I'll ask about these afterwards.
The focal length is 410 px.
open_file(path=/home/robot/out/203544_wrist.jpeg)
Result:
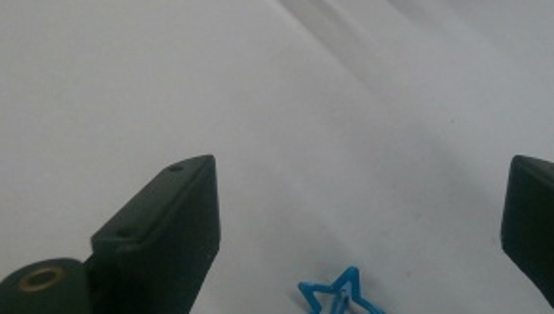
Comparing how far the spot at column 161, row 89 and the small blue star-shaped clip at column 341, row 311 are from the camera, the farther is the spot at column 161, row 89.
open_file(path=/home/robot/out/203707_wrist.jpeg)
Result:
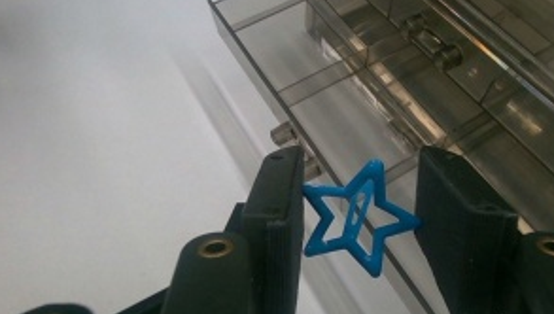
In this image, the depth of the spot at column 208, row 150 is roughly 27.2 cm.
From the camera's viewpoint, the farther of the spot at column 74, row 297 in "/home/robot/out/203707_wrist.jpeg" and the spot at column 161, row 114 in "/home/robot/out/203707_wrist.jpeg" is the spot at column 161, row 114 in "/home/robot/out/203707_wrist.jpeg".
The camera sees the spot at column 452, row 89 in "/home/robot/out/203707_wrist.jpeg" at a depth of 20.1 cm.
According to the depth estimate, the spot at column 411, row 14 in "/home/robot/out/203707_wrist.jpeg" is 20.5 cm from the camera.
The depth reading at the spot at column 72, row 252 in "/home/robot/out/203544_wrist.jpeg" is 15.9 cm.
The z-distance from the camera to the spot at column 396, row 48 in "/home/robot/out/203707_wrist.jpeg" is 22.7 cm.
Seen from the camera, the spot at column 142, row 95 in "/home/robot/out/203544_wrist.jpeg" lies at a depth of 18.1 cm.
